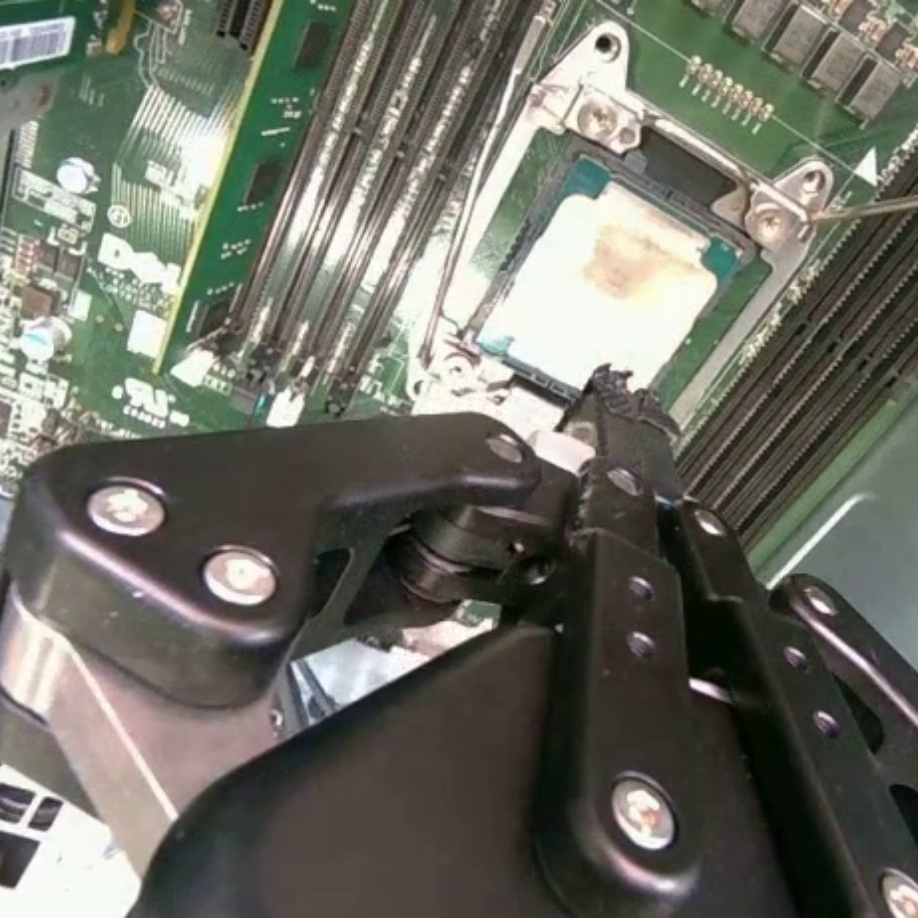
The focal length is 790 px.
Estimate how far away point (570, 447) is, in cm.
13.9
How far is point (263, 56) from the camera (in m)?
0.14
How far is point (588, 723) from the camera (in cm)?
6.8
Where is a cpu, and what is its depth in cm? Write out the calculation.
Location: (592, 279)
Opposite edges: (555, 376), (660, 212)
Size in pixels = √((660 - 555)² + (376 - 212)²) = 195 px
Real size ≈ 4.7 cm
Distance from the camera = focal length × real size / size in pixels = 790 × 4.7 / 195 = 19.0 cm
